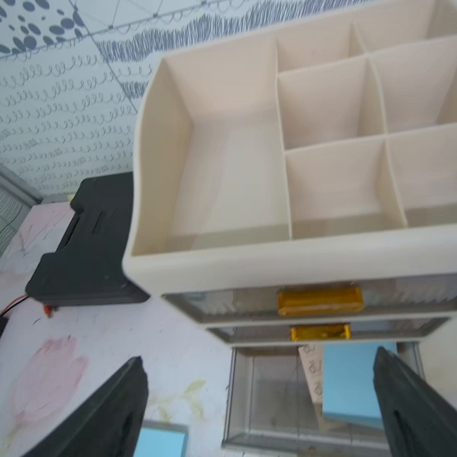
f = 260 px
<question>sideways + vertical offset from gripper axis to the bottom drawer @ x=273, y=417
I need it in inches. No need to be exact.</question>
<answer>right 1 in / down 9 in</answer>
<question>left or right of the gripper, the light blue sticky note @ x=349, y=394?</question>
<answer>right</answer>
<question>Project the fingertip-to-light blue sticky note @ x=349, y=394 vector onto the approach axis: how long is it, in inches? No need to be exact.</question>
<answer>4 in</answer>
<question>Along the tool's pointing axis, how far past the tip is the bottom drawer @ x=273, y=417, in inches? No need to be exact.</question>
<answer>4 in</answer>
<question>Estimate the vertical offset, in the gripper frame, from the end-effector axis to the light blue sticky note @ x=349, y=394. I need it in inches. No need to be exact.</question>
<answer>down 7 in</answer>
